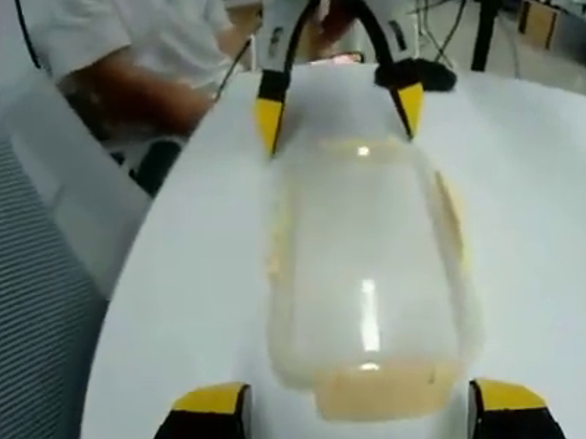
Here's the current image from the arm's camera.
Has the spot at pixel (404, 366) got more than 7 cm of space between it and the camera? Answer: yes
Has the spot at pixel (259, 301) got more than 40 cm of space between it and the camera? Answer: no
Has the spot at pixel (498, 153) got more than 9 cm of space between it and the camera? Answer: yes
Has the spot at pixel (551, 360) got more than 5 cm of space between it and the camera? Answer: yes
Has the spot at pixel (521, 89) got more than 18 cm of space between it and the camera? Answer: yes
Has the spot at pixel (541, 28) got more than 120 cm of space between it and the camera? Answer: yes
